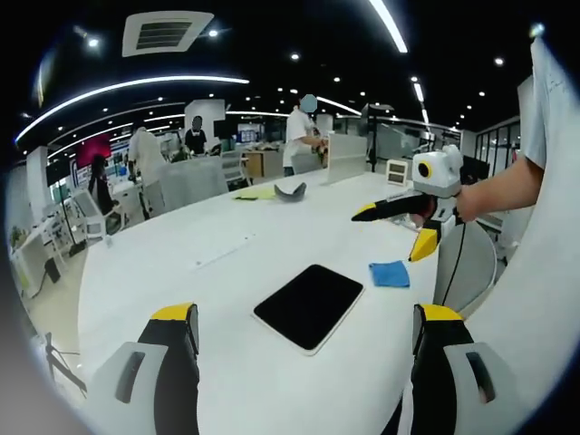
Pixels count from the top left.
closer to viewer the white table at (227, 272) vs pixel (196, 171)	the white table at (227, 272)
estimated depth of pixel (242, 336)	0.31m
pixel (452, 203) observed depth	0.23m
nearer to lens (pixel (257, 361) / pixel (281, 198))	pixel (257, 361)
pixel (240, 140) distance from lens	5.54m
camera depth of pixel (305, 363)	0.27m
